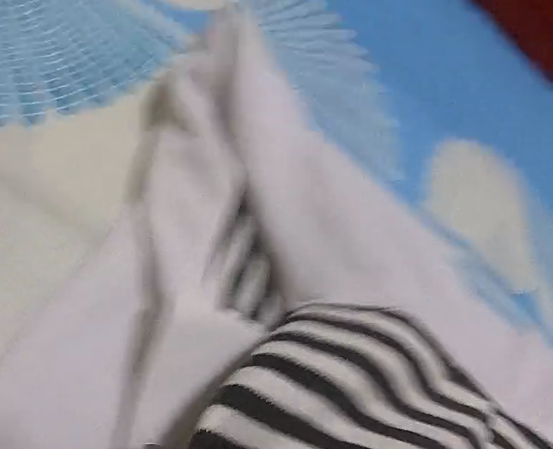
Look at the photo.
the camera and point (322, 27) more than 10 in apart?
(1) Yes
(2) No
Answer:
(1) Yes
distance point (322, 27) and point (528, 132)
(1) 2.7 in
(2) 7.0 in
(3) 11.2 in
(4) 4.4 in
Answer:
(3) 11.2 in
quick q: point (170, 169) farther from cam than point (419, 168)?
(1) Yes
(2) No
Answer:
(2) No
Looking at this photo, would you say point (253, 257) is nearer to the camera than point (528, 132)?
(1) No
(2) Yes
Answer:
(2) Yes
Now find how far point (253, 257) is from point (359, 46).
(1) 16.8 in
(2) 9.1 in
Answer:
(2) 9.1 in
